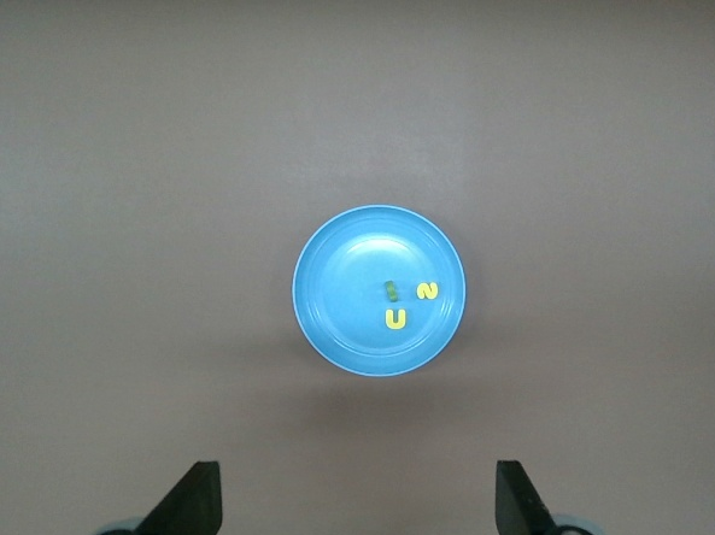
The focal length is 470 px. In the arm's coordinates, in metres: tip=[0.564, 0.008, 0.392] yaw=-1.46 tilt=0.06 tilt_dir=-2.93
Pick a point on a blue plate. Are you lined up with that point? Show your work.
Blue plate: at (379, 283)
Where the gripper would land: (379, 299)
Offset right in the image ≈ 0.001 m
Offset up in the image ≈ 0.018 m
Image right, in the arm's axes = (cos(yaw), sin(yaw)) = (cos(-1.46), sin(-1.46)) = (0.111, -0.994)
Image up, in the arm's axes = (-sin(yaw), cos(yaw)) = (0.994, 0.111)
Move = offset right × image right + offset up × image up = 0.001 × (0.111, -0.994) + 0.018 × (0.994, 0.111) = (0.018, 0.001) m
Goal = tip + move = (0.564, 0.008) + (0.018, 0.001) = (0.582, 0.009) m
Distance to move = √(0.018² + 0.001²) = 0.018 m
Lined up (within 0.02 m)? 0.018 < 0.02, so yes
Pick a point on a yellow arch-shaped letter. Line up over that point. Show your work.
Yellow arch-shaped letter: at (400, 322)
Where the gripper would land: (379, 299)
Offset right in the image ≈ 0.025 m
Offset up in the image ≈ -0.028 m
Image right, in the arm's axes = (cos(yaw), sin(yaw)) = (cos(-1.46), sin(-1.46)) = (0.111, -0.994)
Image up, in the arm's axes = (-sin(yaw), cos(yaw)) = (0.994, 0.111)
Move = offset right × image right + offset up × image up = 0.025 × (0.111, -0.994) + (-0.028) × (0.994, 0.111) = (-0.025, -0.028) m
Goal = tip + move = (0.564, 0.008) + (-0.025, -0.028) = (0.539, -0.020) m
Distance to move = √((-0.025)² + (-0.028)²) = 0.038 m
Lined up before the move (within 0.02 m)? 0.038 ≥ 0.02, so no
